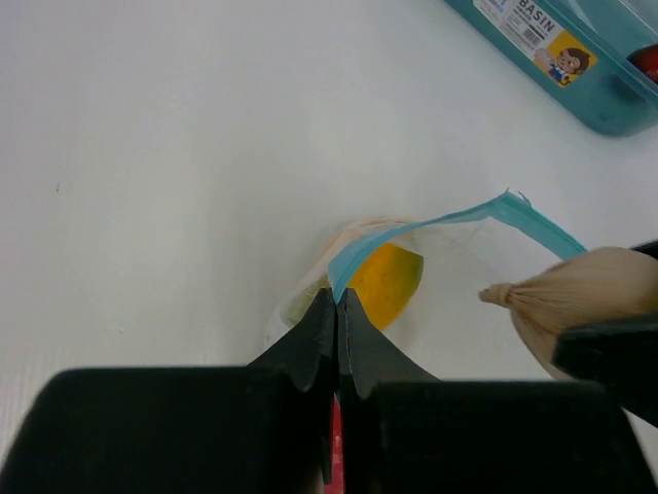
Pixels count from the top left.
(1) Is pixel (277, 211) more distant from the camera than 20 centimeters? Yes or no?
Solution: Yes
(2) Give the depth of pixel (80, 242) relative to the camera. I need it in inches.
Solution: 11.1
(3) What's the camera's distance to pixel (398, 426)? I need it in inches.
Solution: 1.2
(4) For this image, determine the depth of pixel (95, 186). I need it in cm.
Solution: 29.4
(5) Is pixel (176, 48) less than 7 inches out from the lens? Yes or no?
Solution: No
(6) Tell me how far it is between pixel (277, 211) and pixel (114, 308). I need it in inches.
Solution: 5.3
